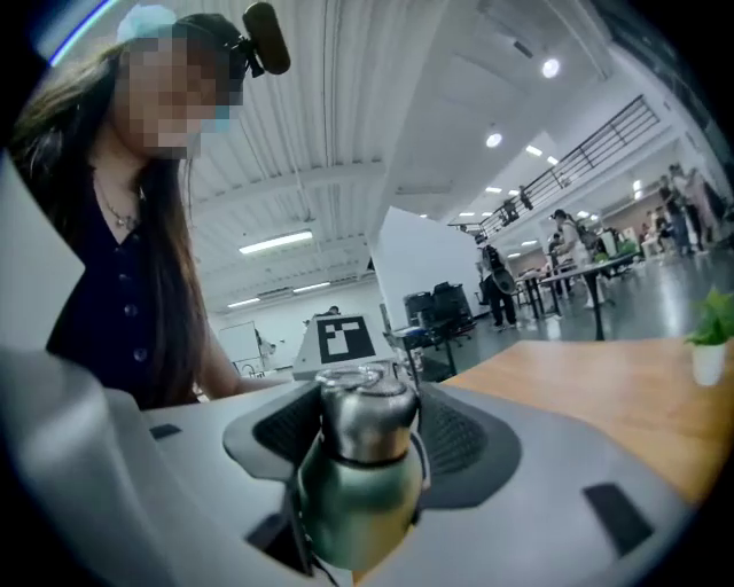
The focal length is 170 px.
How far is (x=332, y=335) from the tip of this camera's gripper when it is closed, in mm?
63

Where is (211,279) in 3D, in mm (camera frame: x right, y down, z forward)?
(-3048, -342, 2682)

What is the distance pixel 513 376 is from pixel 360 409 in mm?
720

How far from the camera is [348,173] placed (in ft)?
5.150

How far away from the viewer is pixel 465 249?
3581mm

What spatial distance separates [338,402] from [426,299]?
10.059 feet

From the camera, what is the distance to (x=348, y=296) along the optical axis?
4.430 meters

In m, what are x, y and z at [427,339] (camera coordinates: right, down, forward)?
(0.573, 0.422, 1.611)

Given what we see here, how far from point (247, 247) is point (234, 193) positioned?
2.393ft

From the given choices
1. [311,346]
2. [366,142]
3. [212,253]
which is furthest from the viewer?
[212,253]

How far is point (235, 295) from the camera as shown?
3667 millimetres

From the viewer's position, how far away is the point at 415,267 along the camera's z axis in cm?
320.8

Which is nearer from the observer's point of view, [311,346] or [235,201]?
[311,346]

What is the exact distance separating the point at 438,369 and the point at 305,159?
103.99 inches

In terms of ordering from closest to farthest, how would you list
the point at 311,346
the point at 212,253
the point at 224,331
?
1. the point at 311,346
2. the point at 212,253
3. the point at 224,331

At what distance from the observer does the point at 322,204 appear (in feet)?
6.988

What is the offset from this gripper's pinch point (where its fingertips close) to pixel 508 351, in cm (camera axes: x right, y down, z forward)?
(71.3, 22.3, 60.3)

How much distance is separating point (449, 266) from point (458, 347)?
5.794 feet

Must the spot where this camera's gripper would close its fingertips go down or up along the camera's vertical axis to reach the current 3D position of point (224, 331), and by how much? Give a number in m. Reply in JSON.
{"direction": "down", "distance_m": 0.734}

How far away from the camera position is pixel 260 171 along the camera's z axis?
4.393 ft

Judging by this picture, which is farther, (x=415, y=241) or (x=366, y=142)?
(x=415, y=241)

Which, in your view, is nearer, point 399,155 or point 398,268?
point 399,155

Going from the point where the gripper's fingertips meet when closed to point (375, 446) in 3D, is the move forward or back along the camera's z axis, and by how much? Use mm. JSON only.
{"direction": "back", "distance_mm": 40}

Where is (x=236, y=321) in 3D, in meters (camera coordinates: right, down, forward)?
(-3.360, 0.637, 3.785)

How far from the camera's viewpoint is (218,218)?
1.631 meters

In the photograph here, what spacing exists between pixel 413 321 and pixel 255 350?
3301mm

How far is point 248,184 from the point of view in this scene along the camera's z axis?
1411mm
